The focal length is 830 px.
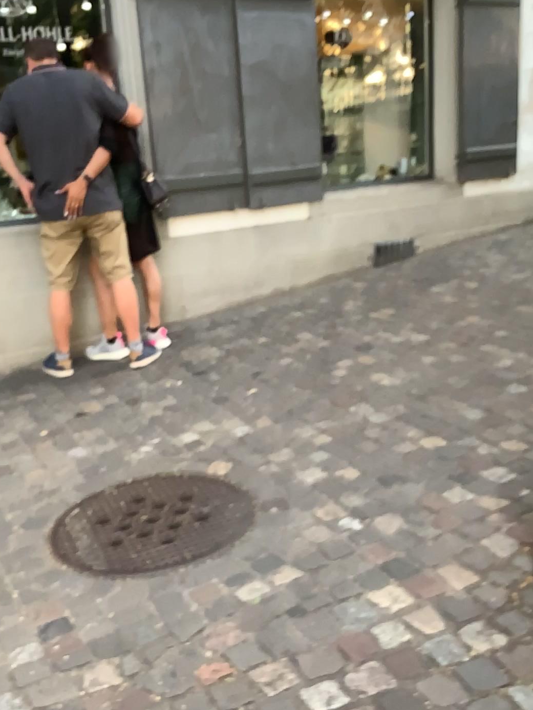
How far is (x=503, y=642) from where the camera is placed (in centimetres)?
205

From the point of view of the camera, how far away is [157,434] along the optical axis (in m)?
3.52

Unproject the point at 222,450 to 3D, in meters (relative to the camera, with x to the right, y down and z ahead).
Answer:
(-0.18, 0.38, 3.30)

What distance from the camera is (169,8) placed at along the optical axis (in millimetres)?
4846

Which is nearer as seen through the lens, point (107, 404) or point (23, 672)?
point (23, 672)

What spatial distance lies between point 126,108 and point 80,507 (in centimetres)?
229

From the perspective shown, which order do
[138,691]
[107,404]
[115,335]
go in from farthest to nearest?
[115,335]
[107,404]
[138,691]

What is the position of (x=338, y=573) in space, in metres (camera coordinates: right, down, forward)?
(0.21, 0.63, 2.38)

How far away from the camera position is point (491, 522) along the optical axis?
2567mm

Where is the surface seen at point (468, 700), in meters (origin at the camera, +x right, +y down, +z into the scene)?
(0.46, 0.79, 1.87)

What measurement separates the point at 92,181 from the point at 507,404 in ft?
7.67

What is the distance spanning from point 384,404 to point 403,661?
1.69 meters

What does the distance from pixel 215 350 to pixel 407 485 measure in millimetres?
1913

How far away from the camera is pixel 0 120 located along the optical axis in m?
4.16

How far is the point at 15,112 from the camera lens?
411cm

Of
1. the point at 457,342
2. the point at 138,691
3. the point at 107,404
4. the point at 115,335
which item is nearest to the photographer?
the point at 138,691

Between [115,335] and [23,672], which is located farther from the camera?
[115,335]

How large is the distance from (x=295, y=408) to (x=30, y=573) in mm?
1497

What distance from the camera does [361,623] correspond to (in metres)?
2.15

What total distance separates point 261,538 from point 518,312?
2.64 metres

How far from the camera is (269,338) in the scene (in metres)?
4.64

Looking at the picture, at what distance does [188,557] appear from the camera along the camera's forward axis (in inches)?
99.4
